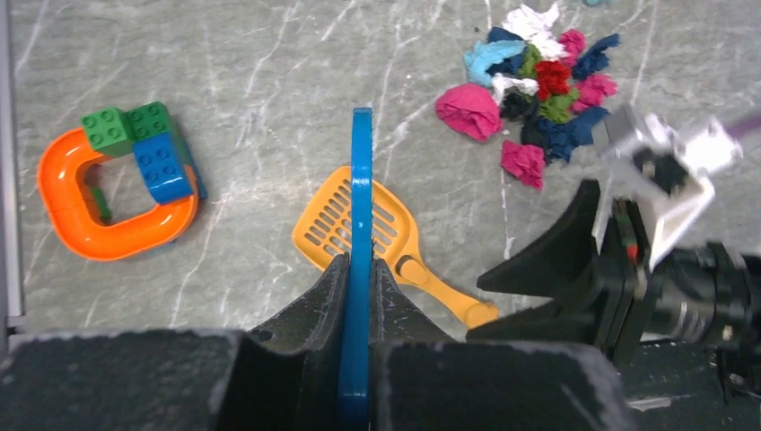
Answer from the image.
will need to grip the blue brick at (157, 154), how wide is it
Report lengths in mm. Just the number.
35
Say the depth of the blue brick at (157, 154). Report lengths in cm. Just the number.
34.2
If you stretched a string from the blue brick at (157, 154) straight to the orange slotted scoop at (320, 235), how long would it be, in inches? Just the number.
6.6
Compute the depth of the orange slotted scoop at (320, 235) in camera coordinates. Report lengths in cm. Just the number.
40.3
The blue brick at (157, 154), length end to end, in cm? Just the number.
6.0
